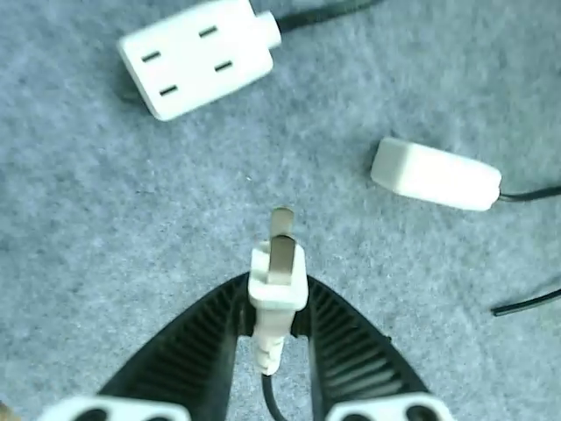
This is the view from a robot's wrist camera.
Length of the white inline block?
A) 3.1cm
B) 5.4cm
B) 5.4cm
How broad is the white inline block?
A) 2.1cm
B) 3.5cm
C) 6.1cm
A) 2.1cm
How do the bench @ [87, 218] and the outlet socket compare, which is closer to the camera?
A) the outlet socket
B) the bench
A) the outlet socket
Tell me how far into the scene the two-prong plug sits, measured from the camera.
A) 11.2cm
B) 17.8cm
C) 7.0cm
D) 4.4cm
A) 11.2cm
